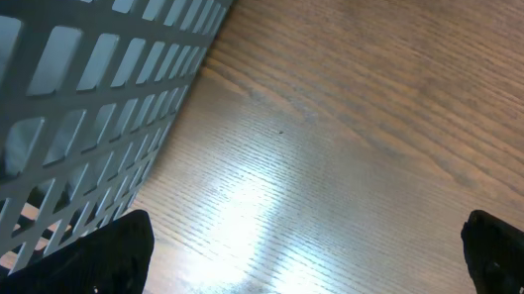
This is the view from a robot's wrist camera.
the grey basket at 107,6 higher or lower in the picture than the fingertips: higher
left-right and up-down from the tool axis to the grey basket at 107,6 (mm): left: 76 / up: 56
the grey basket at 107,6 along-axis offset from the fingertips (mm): 59
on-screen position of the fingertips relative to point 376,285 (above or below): above
